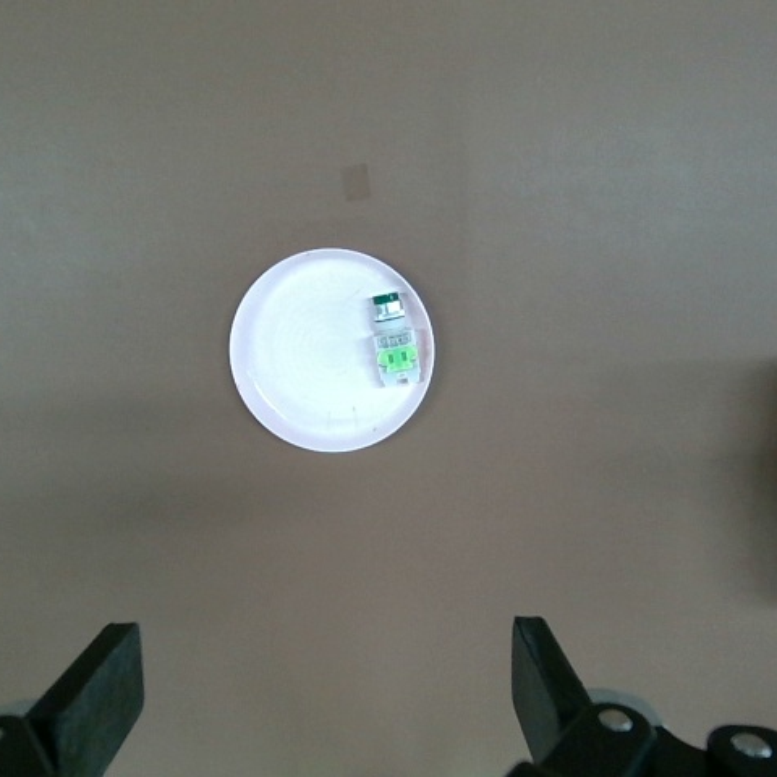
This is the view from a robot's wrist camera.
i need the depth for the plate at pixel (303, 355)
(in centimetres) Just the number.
58.3
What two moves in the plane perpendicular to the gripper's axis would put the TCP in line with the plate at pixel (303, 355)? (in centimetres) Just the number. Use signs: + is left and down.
[5.3, -6.2]
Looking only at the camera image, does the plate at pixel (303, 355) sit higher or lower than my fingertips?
higher
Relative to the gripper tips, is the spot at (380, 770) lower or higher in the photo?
lower
